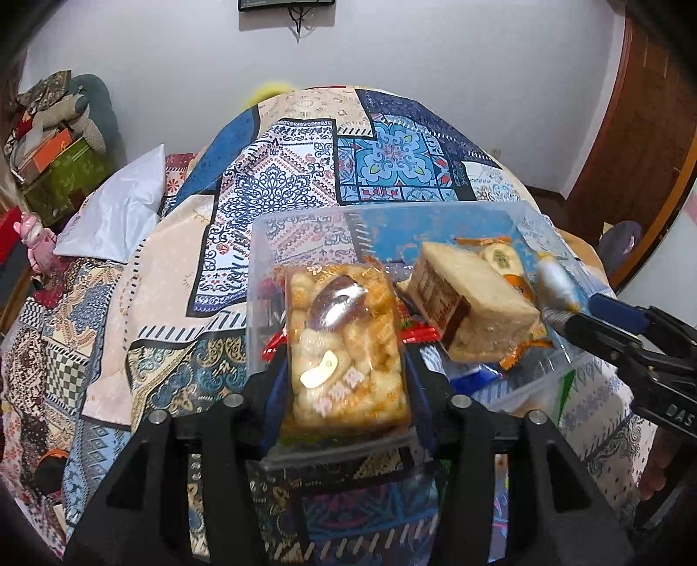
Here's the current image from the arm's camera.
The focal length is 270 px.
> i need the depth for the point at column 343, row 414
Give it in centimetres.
The depth is 9.1 centimetres.
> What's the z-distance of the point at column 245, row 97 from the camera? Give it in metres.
The point at column 245, row 97 sits about 0.959 metres away.
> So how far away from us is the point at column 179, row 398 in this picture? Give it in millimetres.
159 millimetres from the camera.
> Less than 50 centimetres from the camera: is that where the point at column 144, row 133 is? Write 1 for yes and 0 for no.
0
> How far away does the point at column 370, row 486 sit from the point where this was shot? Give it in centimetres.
Looks like 13.2 centimetres.
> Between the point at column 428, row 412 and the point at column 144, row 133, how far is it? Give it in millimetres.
1601 millimetres
